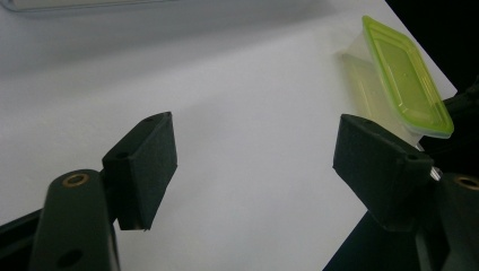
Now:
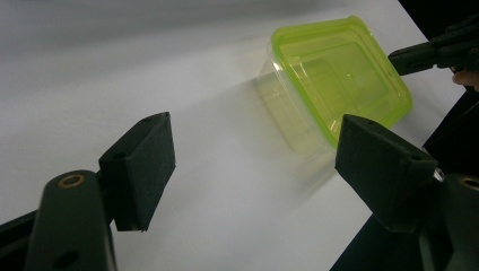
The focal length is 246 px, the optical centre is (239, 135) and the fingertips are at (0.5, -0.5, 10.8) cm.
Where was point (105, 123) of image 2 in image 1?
[109, 127]
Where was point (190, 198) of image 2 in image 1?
[193, 197]
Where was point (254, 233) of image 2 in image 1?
[254, 232]
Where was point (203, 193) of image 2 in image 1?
[206, 192]
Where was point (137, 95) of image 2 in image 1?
[140, 100]
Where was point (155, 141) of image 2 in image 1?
[157, 141]
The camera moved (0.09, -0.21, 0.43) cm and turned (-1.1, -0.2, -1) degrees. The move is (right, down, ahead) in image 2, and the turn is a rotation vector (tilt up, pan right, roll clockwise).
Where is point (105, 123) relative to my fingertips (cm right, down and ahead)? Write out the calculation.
Same point in image 1: (109, 127)
Lens distortion: small
Without the rotation = (109, 127) rotated by (1.1, 0.2, 1) degrees = (110, 120)
Shift in x = 110 - 105 = 5 px, too small to triangulate
Estimated depth ≈ 15.1 cm
Right of the camera = (x - centre x) × depth / focal length = (105 - 239) × 15.1 / 246 = -8.2 cm
Down from the camera = (y - centre y) × depth / focal length = (123 - 135) × 15.1 / 246 = -0.7 cm
Offset = (right, down, depth) - fingertips = (-8.2, -0.7, 15.1) - (0.5, -0.5, 10.8) = (-8.7, -0.2, 4.3) cm
Between the fingers? no
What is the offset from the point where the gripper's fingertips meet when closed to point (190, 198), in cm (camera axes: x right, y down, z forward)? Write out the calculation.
Same point in image 1: (193, 197)
Lens distortion: small
Without the rotation = (193, 197) rotated by (1.1, 0.2, 1) degrees = (193, 191)
Shift in y = 191 - 198 = -7 px, too small to triangulate
Estimated depth ≈ 15.7 cm
Right of the camera = (x - centre x) × depth / focal length = (190 - 239) × 15.7 / 246 = -3.1 cm
Down from the camera = (y - centre y) × depth / focal length = (198 - 135) × 15.7 / 246 = 4.0 cm
Offset = (right, down, depth) - fingertips = (-3.1, 4.0, 15.7) - (0.5, -0.5, 10.8) = (-3.6, 4.5, 4.9) cm
Between the fingers? no
